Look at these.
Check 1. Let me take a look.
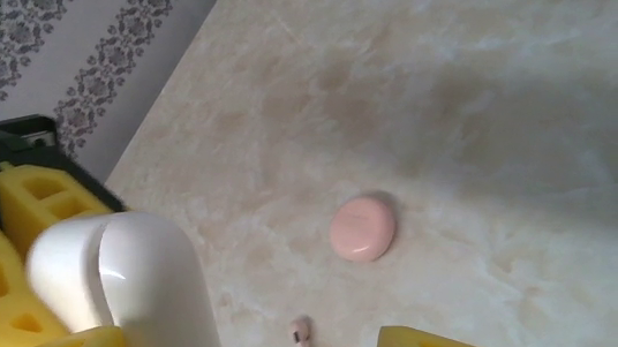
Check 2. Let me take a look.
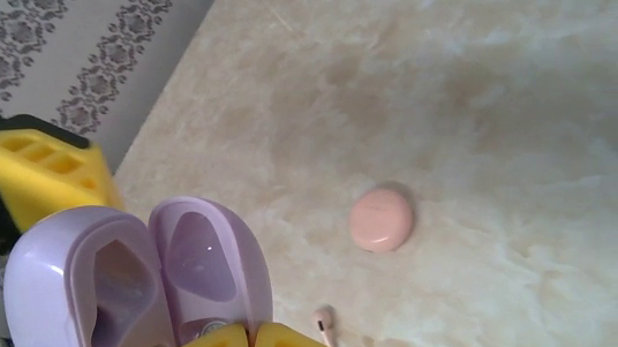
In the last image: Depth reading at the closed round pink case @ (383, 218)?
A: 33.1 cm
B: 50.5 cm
A: 33.1 cm
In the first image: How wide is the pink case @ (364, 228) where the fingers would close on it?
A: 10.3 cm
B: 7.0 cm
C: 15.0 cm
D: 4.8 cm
D: 4.8 cm
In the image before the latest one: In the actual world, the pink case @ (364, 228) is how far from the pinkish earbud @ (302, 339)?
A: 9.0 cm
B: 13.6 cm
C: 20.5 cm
A: 9.0 cm
